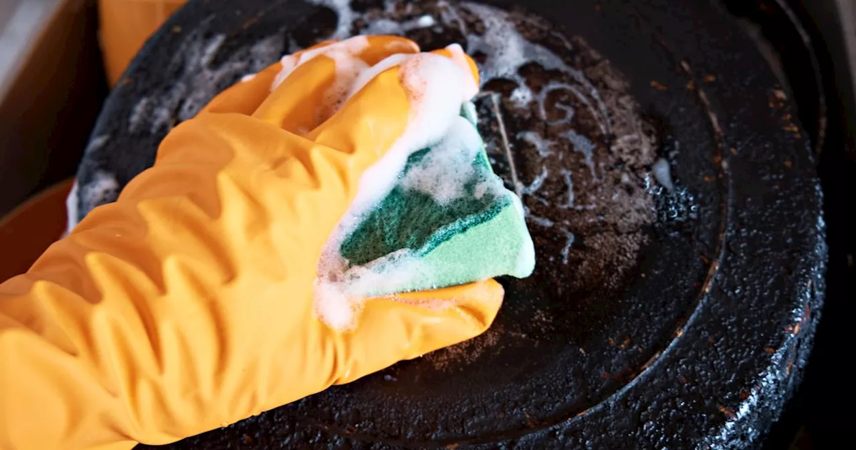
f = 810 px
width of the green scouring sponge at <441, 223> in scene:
2.6 in
